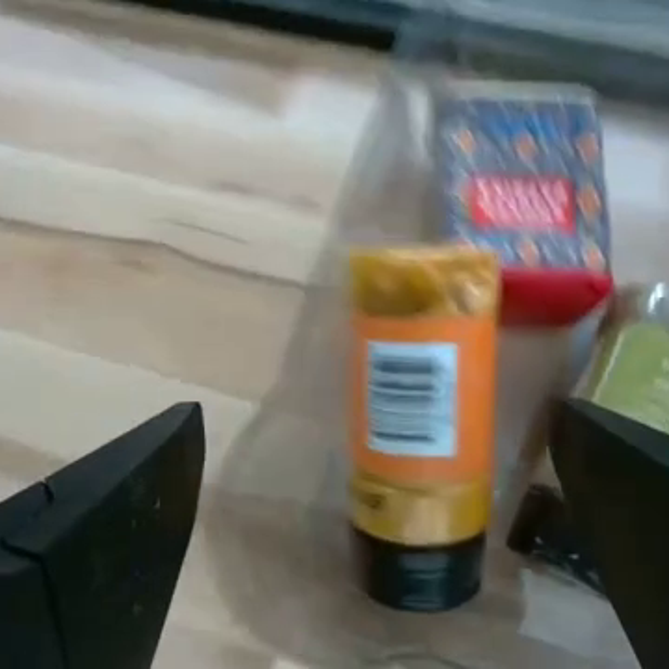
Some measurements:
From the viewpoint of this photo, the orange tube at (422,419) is 7.1 inches away.
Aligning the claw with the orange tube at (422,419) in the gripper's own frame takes 0.6 inches to the right and 1.3 inches down.
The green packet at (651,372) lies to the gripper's right.
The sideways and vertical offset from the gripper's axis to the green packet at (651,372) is 3.8 inches to the right and 1.2 inches down.
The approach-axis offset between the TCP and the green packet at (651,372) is 3.6 inches.
